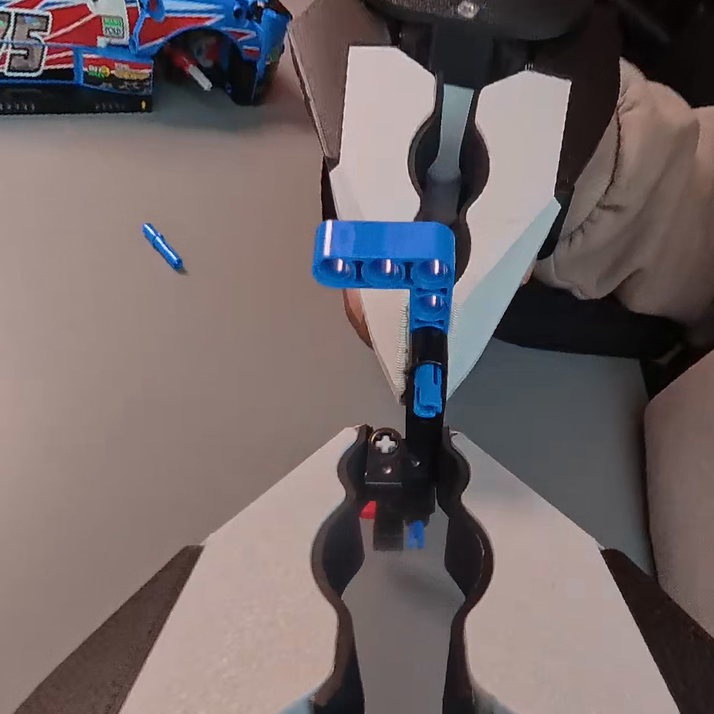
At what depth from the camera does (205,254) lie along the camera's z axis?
0.29 meters

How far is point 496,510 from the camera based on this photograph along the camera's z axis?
99mm

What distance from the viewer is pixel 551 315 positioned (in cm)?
32.5

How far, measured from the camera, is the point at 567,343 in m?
0.33

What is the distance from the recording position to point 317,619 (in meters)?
0.08

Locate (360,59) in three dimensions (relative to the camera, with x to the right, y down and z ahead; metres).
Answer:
(0.002, -0.078, 0.185)

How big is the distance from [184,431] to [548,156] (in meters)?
0.15

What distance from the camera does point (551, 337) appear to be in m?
0.33

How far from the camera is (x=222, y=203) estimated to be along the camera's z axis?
1.055 feet

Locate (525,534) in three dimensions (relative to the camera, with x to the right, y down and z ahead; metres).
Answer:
(0.028, 0.029, 0.092)

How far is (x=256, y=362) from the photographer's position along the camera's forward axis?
0.831 feet

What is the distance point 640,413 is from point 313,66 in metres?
0.25

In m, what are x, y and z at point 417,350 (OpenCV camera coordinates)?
(0.013, 0.000, 0.122)

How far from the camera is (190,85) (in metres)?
0.39
